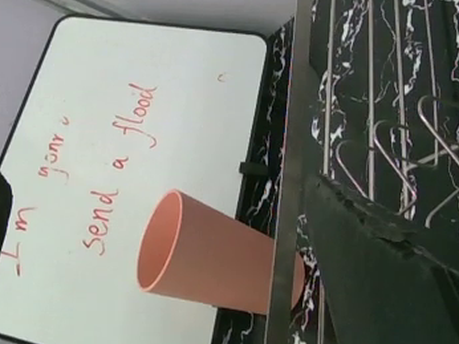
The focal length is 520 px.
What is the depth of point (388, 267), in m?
0.096
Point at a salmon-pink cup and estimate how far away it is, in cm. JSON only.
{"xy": [203, 257], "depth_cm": 40.0}
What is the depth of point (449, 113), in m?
0.360
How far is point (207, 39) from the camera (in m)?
0.668
